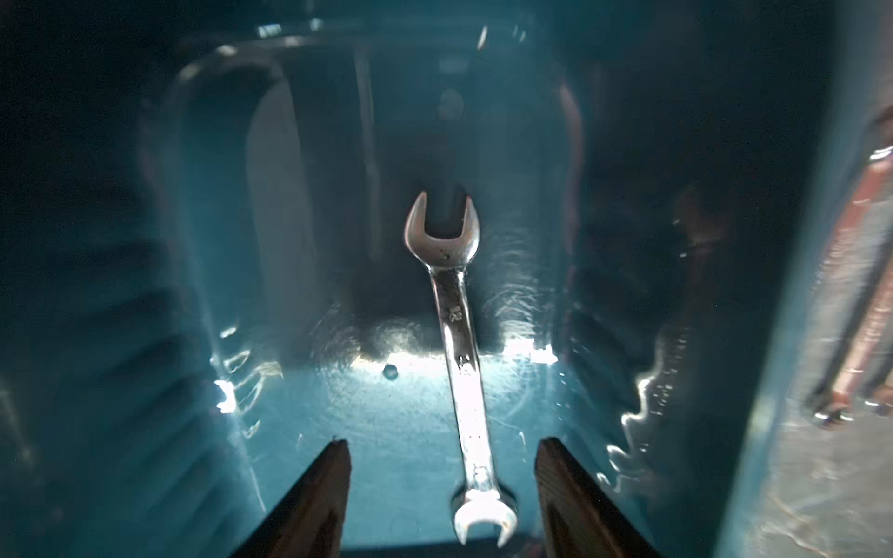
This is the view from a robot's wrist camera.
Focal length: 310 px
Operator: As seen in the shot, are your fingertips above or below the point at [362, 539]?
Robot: The fingertips appear above the point at [362, 539] in the shot.
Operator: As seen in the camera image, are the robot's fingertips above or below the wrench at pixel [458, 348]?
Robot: The robot's fingertips appear below the wrench at pixel [458, 348] in the camera image.
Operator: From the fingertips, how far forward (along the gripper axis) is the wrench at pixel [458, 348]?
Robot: The wrench at pixel [458, 348] is 3.4 centimeters ahead.
